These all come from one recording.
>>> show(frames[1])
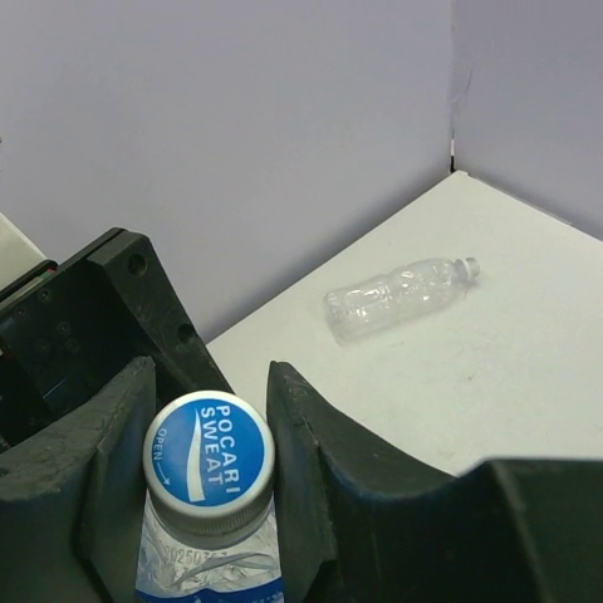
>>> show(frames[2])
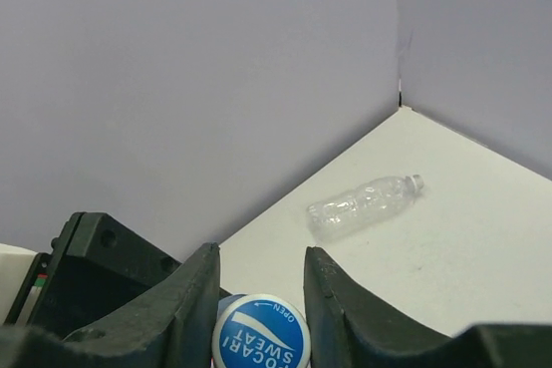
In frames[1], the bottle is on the left.
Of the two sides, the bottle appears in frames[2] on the right.
